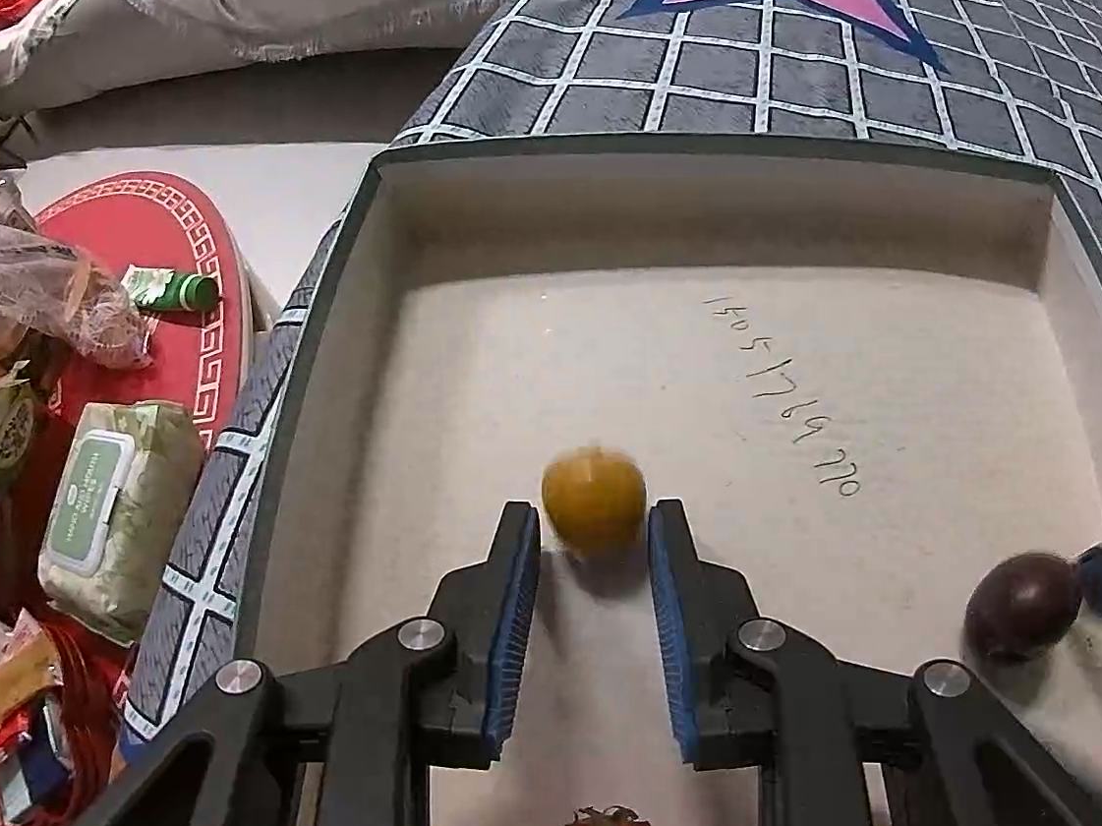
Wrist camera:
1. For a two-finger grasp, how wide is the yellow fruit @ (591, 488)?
approx. 0.8 inches
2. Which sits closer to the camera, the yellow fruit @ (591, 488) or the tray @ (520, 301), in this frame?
the yellow fruit
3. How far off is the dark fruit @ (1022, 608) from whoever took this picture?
approx. 3.6 inches
